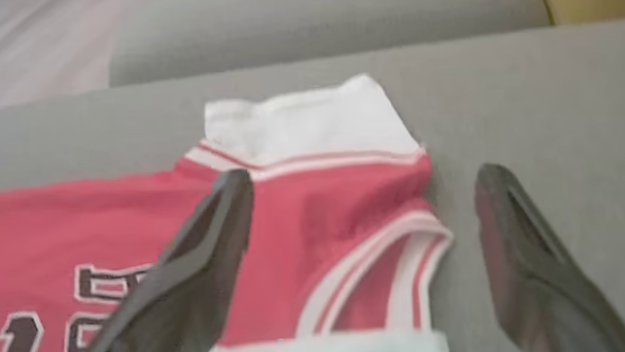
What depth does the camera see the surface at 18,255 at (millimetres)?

343mm

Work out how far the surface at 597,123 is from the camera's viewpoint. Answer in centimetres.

32.0cm

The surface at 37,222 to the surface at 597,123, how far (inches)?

13.9in

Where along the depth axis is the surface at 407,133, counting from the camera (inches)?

13.5in

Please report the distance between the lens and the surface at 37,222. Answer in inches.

14.4in

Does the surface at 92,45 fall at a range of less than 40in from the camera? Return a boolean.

false

